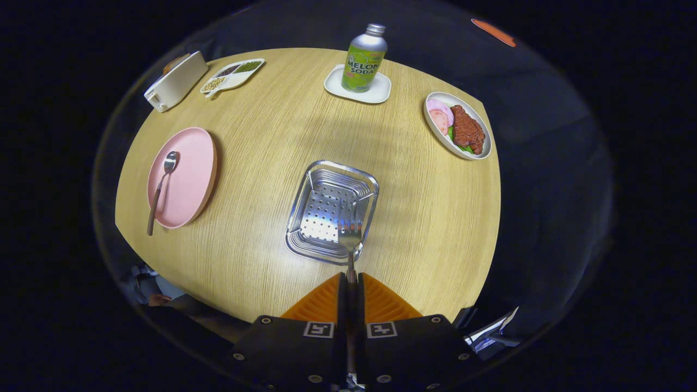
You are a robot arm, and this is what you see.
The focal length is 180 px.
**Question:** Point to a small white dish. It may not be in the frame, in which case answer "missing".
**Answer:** column 375, row 93

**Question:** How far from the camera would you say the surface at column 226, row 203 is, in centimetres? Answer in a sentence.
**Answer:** The surface at column 226, row 203 sits 23.9 cm from the camera.

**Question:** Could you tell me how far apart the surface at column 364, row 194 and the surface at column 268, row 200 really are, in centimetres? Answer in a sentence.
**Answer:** From the surface at column 364, row 194 to the surface at column 268, row 200 it is 14.7 cm.

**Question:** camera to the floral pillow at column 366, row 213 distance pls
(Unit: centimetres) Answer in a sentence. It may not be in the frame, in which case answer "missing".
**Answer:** missing

